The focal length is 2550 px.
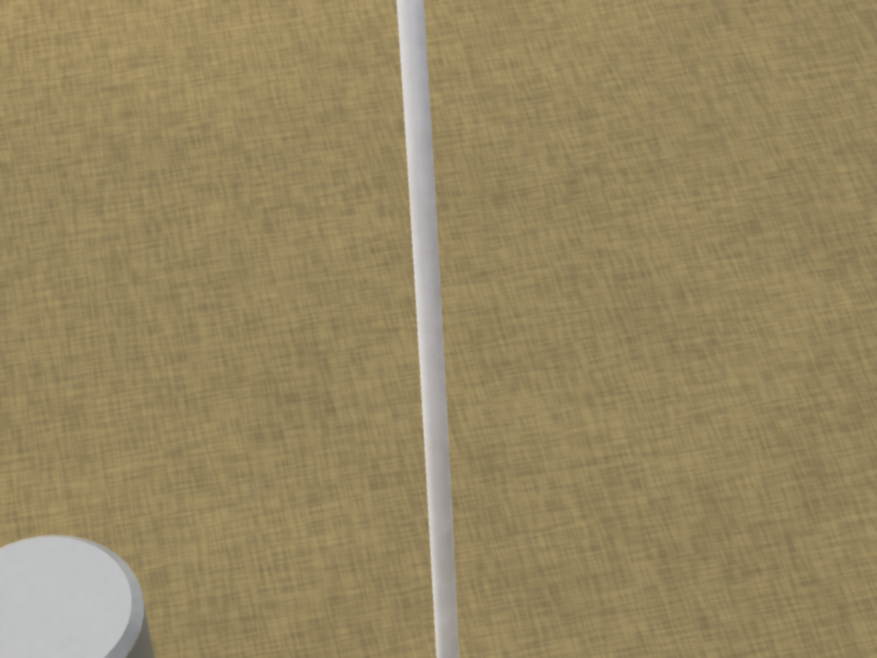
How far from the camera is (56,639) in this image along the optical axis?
0.92 m

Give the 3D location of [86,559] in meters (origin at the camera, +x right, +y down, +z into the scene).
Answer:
(-0.131, 0.086, 0.948)

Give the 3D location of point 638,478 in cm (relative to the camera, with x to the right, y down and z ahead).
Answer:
(8.7, 6.5, 110.6)

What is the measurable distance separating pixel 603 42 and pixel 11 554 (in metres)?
0.48

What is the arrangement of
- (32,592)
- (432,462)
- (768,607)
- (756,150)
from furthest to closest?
(756,150) > (768,607) > (32,592) > (432,462)

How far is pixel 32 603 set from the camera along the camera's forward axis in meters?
0.94

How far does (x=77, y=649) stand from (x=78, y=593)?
0.03 m

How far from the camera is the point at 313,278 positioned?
1190mm

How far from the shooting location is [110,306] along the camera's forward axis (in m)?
1.18

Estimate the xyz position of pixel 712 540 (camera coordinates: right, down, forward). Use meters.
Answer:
(0.117, 0.090, 1.082)

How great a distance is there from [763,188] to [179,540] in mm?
337

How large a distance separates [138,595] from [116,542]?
6.06 inches

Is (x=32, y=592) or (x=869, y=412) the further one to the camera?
(x=869, y=412)

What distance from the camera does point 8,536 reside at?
3.590ft

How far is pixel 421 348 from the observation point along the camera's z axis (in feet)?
2.41

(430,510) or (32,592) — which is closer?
(430,510)

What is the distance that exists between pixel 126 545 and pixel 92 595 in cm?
15.3

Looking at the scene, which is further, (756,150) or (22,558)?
(756,150)

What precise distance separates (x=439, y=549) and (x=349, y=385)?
370 mm

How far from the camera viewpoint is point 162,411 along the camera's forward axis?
113.9 cm

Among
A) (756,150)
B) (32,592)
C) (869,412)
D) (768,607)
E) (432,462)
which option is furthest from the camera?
(756,150)

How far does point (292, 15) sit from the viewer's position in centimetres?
131.4

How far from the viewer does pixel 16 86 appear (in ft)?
4.21
